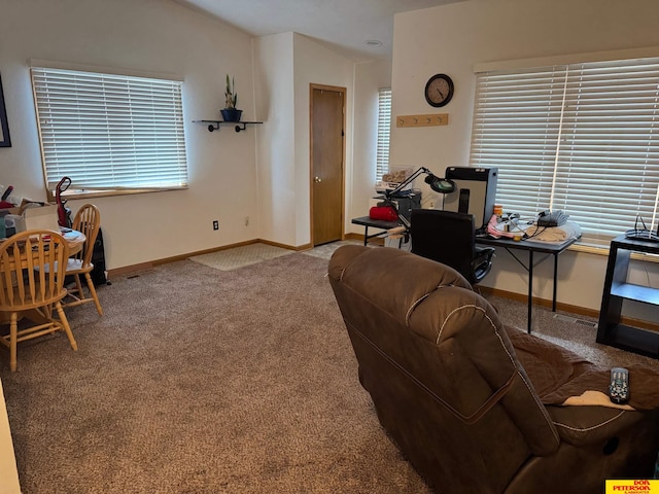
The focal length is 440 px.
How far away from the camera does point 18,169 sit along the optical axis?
12.6ft

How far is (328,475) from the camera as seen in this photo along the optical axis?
1.91m

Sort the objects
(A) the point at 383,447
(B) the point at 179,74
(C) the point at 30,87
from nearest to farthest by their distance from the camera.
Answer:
(A) the point at 383,447 → (C) the point at 30,87 → (B) the point at 179,74

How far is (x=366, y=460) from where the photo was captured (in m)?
1.99

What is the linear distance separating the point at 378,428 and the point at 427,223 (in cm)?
142

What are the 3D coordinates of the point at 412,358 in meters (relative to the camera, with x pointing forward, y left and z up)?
(1.31, -0.24, -0.33)

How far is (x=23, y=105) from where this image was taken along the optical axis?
3.81 m

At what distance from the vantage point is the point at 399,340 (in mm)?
1336

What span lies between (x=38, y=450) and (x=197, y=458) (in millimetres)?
742

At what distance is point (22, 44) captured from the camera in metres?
3.73

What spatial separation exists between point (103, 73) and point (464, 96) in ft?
11.1

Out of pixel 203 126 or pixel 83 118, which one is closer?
pixel 83 118

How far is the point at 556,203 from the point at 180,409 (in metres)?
3.19

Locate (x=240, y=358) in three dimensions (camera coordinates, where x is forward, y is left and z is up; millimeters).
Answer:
(2916, 584, -733)

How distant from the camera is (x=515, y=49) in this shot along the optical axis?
3582mm

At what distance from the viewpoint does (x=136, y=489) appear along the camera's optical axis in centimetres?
184

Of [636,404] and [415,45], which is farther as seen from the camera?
[415,45]

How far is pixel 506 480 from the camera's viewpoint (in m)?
1.34

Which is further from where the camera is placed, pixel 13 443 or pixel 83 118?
pixel 83 118

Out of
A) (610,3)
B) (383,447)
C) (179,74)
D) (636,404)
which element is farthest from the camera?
(179,74)

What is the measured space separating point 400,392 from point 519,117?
2.95 m

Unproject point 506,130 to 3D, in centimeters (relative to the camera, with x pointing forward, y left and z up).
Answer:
(377, -150, 99)

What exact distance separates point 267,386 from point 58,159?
3054mm
